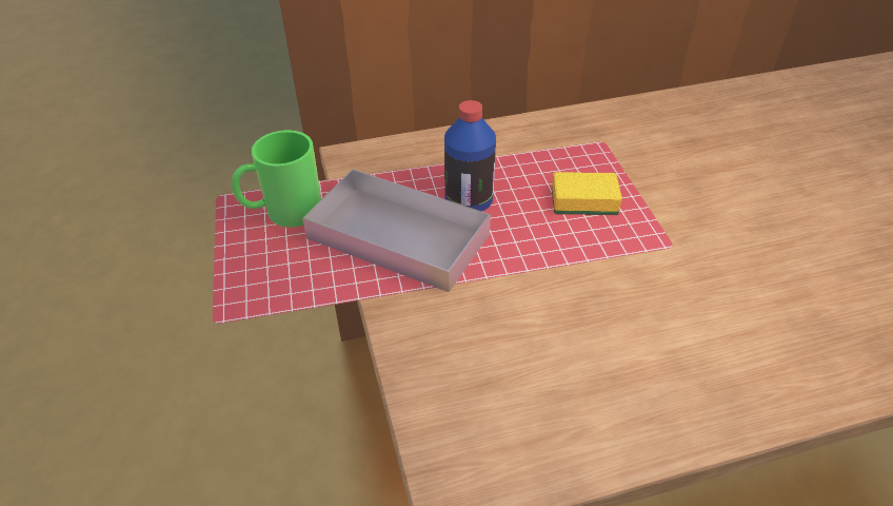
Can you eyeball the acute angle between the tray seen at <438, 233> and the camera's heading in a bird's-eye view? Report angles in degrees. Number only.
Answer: 62
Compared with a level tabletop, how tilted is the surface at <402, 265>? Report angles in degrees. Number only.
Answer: 90
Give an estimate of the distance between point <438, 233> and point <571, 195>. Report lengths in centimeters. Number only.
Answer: 18.7
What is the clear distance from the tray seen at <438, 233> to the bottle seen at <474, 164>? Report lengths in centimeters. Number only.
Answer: 2.2
